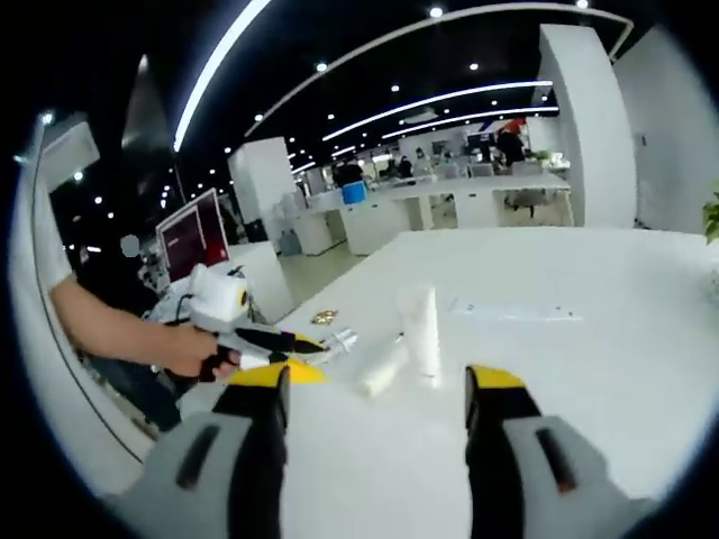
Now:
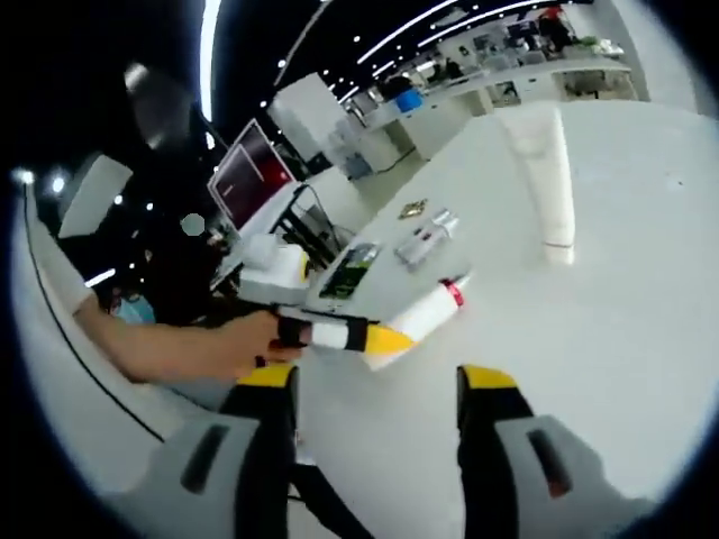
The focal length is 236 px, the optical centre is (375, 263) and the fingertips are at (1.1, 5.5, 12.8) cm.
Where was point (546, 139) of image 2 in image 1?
[419, 308]
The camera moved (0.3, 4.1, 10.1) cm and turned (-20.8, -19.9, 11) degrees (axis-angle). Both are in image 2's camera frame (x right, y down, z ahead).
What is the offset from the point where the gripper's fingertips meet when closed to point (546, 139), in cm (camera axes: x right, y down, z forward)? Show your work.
Match in image 1: (419, 308)
Lens distortion: too large to triangulate
Depth by eye: about 13.4 cm
Right of the camera: about 14.0 cm
Down from the camera: about -10.1 cm
From the fingertips = (right, down, depth) - fingertips = (14.0, -10.1, 13.4) - (1.1, 5.5, 12.8) = (12.9, -15.6, 0.6) cm
Is that point where the fingertips would close? no
